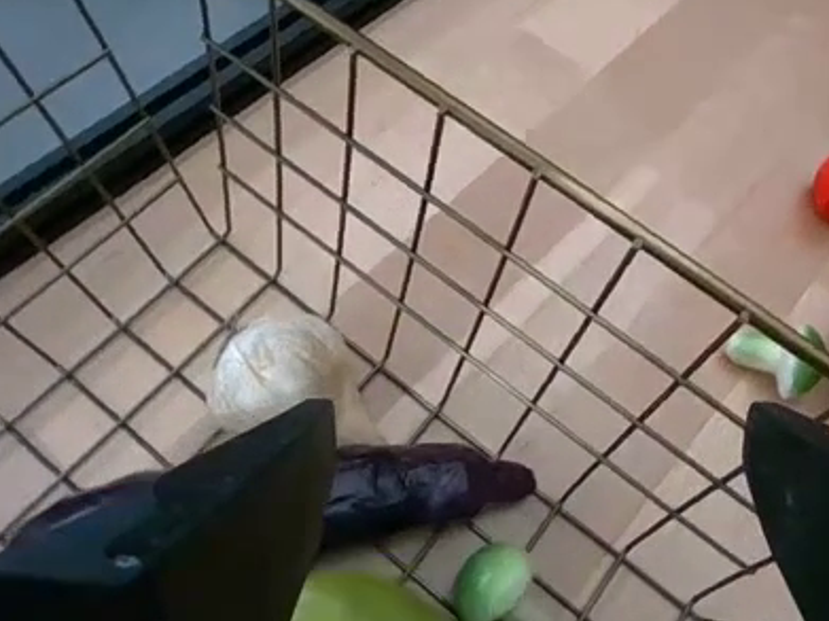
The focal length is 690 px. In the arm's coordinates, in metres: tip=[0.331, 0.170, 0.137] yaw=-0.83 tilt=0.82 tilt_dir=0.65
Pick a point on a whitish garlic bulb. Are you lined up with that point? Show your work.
Whitish garlic bulb: pixel (274, 369)
Going straight down, the gripper lands at: (478, 547)
Error right in the picture ≈ -0.067 m
Error up in the picture ≈ 0.051 m
Picture right, in the arm's axes = (cos(yaw), sin(yaw)) = (cos(-0.83), sin(-0.83)) = (0.675, -0.738)
Picture up, in the arm's axes = (-sin(yaw), cos(yaw)) = (0.738, 0.675)
Move = error right * picture right + error up * picture up = -0.067 * (0.675, -0.738) + 0.051 * (0.738, 0.675) = (-0.008, 0.084) m
New position = tip + move = (0.331, 0.170) + (-0.008, 0.084) = (0.323, 0.254) m
Distance to move = sqrt((-0.008)^2 + 0.084^2) = 0.084 m
Lined up (within 0.02 m)? 0.084 >= 0.02, so no
